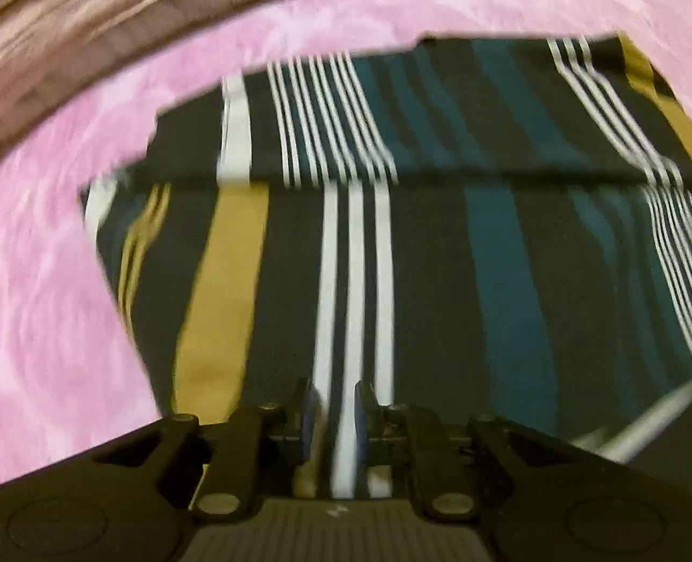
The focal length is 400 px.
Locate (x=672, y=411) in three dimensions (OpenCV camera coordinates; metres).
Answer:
(0.152, 0.056, 0.131)

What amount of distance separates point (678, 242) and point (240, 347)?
0.242 metres

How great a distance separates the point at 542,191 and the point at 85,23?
0.408m

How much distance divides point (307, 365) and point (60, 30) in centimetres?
38.8

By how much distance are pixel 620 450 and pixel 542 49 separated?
0.903 ft

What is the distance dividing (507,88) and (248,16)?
230mm

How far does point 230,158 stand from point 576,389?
0.680ft

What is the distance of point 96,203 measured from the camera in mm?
209

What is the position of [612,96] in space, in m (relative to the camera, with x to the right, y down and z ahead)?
(0.195, -0.140, 0.223)

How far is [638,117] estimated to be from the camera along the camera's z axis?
0.213m

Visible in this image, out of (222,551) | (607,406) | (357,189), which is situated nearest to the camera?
(222,551)

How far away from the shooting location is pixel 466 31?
0.262m

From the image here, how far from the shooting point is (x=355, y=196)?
0.636 feet

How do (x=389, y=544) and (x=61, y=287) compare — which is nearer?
(x=389, y=544)

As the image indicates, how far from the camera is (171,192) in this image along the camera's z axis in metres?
0.205

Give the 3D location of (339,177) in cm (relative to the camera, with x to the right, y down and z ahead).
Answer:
(-0.3, -5.3, 20.0)

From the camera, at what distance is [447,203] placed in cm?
18.7

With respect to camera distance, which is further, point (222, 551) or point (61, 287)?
point (61, 287)

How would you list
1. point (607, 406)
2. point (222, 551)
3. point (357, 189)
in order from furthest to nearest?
1. point (357, 189)
2. point (607, 406)
3. point (222, 551)

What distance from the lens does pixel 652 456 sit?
0.415 feet

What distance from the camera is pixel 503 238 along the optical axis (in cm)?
17.5

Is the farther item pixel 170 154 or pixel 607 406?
pixel 170 154

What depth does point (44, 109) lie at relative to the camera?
276 mm
